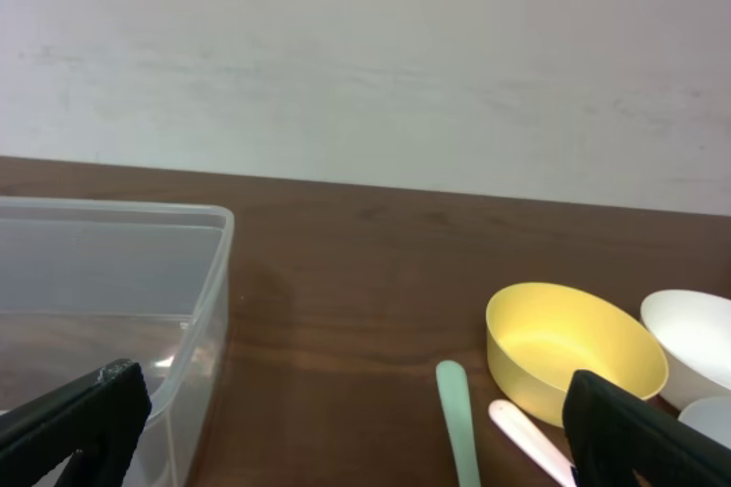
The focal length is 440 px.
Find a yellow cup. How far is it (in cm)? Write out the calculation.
Position in the image: (559, 332)
Opposite edges: (490, 370), (638, 323)
Size in the image = sqrt((638 - 490)^2 + (370 - 323)^2) = 155 px
Physical size: about 11.6 cm
Depth = focal length * physical size / size in the image = 440 * 11.6 / 155 = 32.9 cm
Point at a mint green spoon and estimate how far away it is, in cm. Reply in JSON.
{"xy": [451, 374], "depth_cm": 32.1}
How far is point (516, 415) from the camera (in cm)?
28.6
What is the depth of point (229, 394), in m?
0.298
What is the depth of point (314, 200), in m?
0.564
